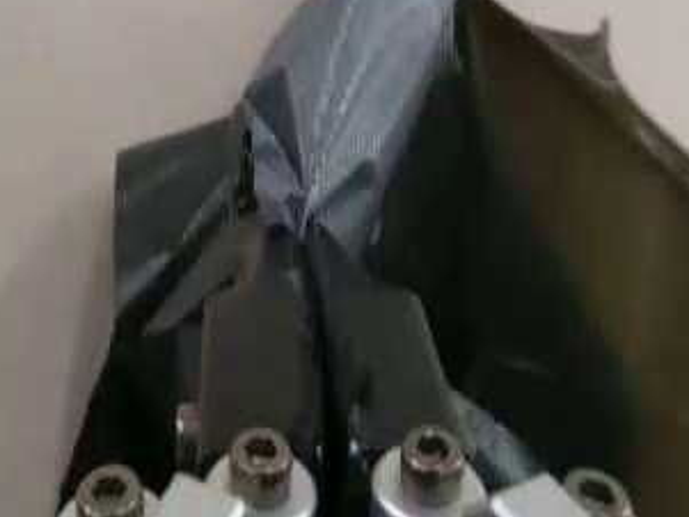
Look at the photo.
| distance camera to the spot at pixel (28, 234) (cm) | 34 |
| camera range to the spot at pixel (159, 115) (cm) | 36 |
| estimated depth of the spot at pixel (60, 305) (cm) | 35 |
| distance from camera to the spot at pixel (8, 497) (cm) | 35 |
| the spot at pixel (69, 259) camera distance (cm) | 35 |
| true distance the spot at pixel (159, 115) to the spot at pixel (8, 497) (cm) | 16 |
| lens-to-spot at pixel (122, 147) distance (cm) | 35 |
